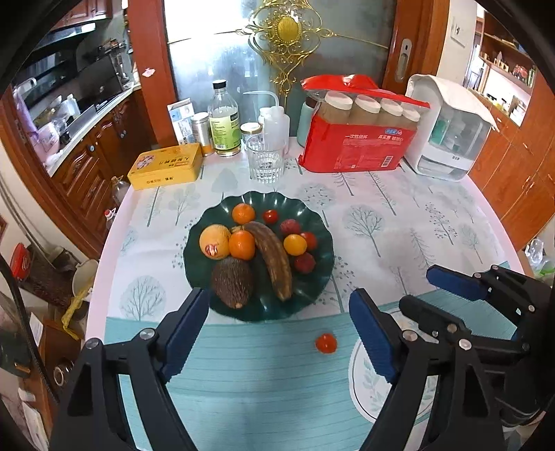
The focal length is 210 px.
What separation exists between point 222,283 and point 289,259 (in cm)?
11.5

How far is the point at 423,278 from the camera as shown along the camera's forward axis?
330 mm

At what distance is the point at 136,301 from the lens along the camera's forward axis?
29.6 cm

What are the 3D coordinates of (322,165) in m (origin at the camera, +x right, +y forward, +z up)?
(0.105, 0.464, 0.159)

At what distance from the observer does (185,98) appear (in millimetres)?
463

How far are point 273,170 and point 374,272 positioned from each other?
0.287 meters

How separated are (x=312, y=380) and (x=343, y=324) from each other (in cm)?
9.7

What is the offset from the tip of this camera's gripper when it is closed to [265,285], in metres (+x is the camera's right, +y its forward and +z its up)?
(-0.016, 0.187, -0.042)

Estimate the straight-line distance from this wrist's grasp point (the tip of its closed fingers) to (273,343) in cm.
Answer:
18.6

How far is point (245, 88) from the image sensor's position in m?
0.481

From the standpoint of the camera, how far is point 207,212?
0.373 meters

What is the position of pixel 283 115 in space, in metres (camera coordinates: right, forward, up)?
(0.016, 0.442, 0.280)

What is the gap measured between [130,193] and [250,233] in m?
0.372

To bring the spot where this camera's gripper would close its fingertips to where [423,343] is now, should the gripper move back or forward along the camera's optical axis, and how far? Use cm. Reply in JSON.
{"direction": "back", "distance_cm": 6.8}

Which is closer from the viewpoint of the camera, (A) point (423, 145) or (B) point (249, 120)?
(A) point (423, 145)

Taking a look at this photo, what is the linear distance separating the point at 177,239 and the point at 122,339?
212 millimetres

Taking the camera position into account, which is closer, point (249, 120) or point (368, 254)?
point (368, 254)

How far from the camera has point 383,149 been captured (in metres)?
0.432

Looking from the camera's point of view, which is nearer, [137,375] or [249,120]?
[137,375]

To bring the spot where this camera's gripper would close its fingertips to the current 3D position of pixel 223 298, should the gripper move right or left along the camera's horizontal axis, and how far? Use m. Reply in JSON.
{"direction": "left", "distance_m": 0.070}

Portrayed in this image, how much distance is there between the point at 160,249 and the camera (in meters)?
0.357

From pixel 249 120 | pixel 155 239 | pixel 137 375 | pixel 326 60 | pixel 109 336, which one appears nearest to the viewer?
pixel 137 375

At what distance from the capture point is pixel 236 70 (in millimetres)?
437

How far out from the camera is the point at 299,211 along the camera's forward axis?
15.30 inches

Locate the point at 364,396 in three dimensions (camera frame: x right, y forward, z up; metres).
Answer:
(0.126, 0.223, -0.231)

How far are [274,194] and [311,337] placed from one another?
26.2cm

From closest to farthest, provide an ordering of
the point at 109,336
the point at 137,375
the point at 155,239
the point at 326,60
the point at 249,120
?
the point at 137,375 → the point at 109,336 → the point at 155,239 → the point at 326,60 → the point at 249,120
